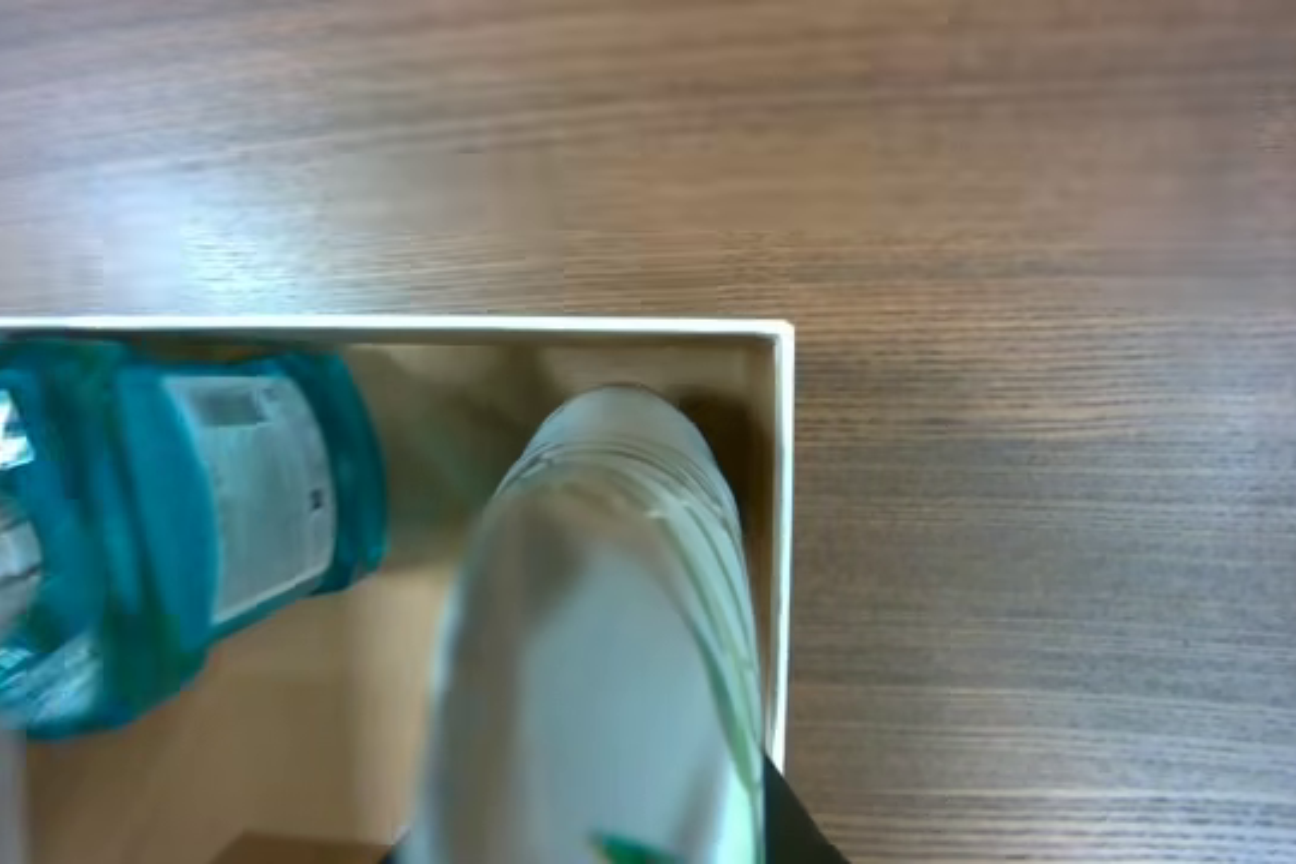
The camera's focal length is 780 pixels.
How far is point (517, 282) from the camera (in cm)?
26.3
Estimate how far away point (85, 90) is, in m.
0.272
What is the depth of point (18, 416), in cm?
14.5
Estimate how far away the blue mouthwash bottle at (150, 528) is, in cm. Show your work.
Physical size ≈ 7.4 cm
Edge pixels: (32, 338), (220, 640)
Size in the image = √((220 - 32)² + (640 - 338)²) = 356 px
Distance = focal length · physical size / size in the image = 780 · 7.4 / 356 = 16.2 cm
